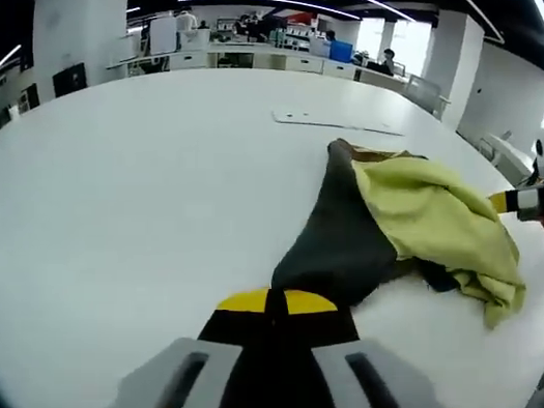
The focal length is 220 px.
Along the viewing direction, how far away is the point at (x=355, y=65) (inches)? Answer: 78
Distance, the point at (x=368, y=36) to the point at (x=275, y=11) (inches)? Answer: 111
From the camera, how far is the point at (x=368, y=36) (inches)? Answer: 179
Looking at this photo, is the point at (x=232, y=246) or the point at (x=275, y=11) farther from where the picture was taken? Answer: point at (x=275, y=11)
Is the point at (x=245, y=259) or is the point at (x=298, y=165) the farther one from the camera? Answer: point at (x=298, y=165)
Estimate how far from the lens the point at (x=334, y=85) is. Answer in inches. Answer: 27
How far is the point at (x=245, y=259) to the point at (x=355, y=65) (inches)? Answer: 102
